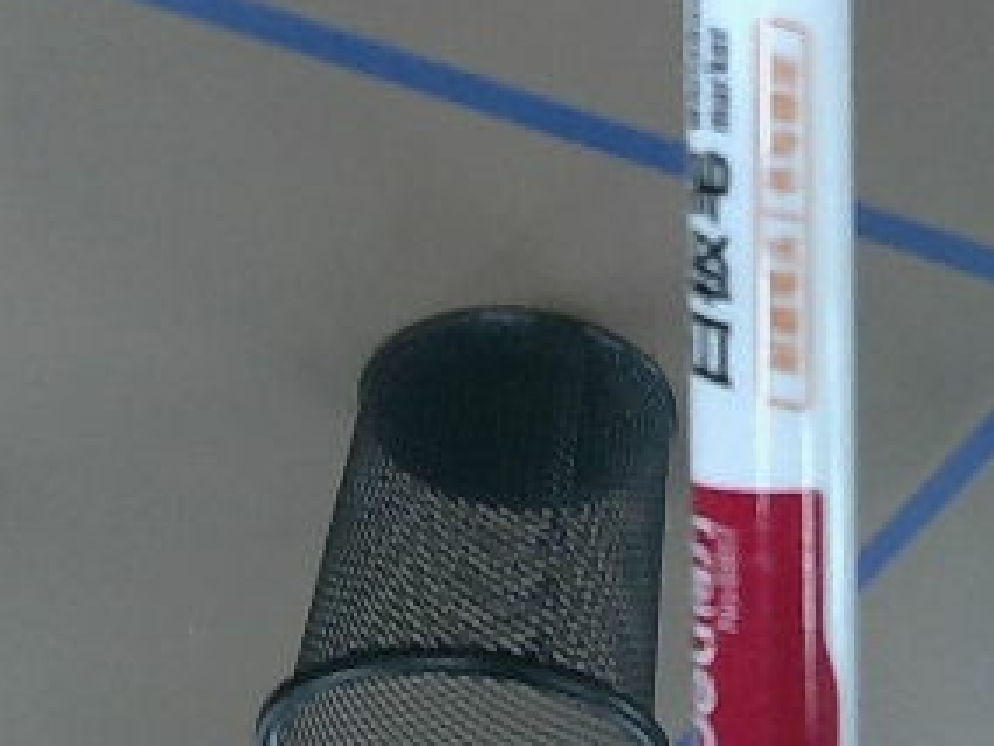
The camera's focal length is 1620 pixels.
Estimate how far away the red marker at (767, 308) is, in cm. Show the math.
Physical size: about 1.3 cm
Endpoints: (690, 309), (851, 307)
Size in pixels = sqrt((851 - 690)^2 + (309 - 307)^2) = 161 px
Depth = focal length * physical size / size in pixels = 1620 * 1.3 / 161 = 13.1 cm
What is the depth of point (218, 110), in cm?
38.2
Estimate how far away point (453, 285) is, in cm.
42.2
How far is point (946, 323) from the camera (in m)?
0.419
